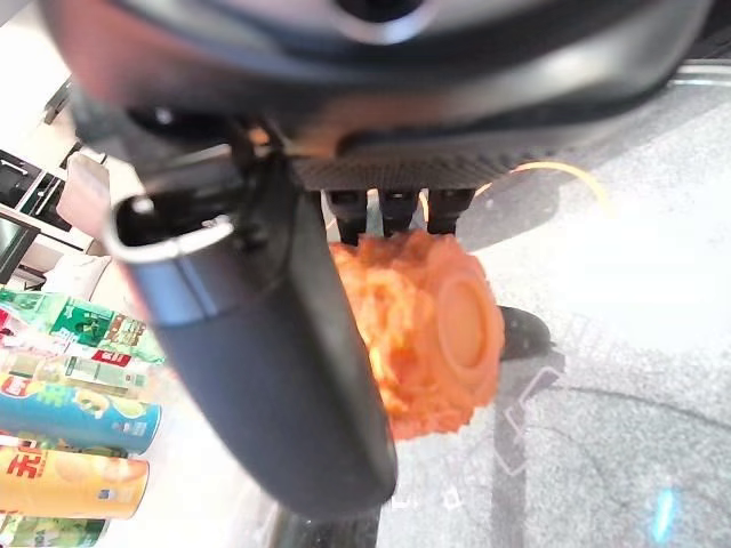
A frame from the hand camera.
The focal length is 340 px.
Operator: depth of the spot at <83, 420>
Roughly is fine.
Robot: about 0.38 m
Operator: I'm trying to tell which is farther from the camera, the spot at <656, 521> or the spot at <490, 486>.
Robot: the spot at <490, 486>
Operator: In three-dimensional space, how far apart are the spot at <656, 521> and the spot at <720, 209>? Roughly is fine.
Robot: about 0.13 m
